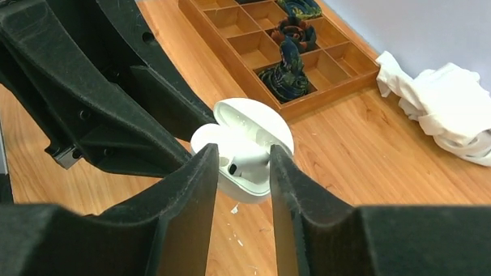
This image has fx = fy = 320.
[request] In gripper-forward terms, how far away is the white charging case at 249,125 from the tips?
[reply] 14mm.
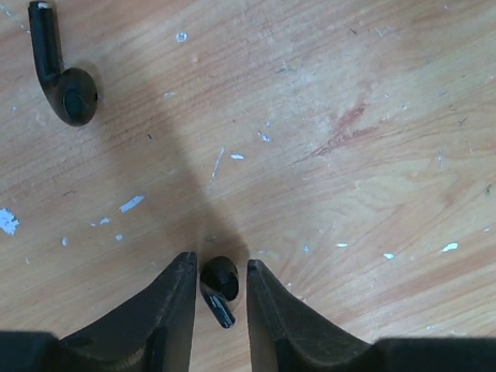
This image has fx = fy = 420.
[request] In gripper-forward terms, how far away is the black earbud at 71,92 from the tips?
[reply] 12mm.
